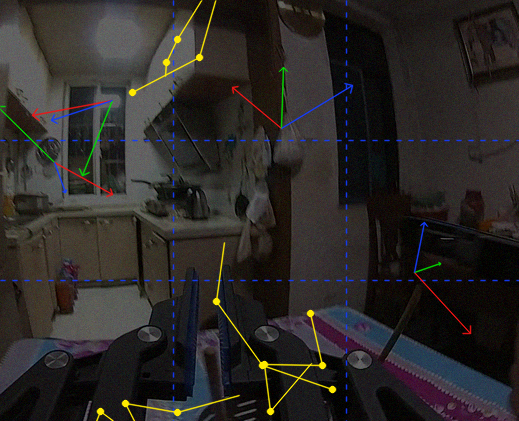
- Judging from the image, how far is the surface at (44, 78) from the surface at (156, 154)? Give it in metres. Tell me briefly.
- Estimated: 1.55 m.
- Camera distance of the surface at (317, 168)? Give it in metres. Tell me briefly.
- It's about 1.66 m away.
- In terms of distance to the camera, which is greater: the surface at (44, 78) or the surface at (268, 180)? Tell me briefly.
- That's the surface at (44, 78).
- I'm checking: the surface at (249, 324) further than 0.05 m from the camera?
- yes
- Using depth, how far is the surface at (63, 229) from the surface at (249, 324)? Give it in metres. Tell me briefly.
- About 3.03 m apart.
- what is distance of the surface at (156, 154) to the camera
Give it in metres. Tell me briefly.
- Looks like 3.29 m.
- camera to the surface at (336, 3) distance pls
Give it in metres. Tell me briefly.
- It's roughly 1.75 m from the lens.
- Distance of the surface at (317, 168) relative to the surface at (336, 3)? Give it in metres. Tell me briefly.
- roughly 1.26 m
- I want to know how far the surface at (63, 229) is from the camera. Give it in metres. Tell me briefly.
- It's about 2.47 m away.
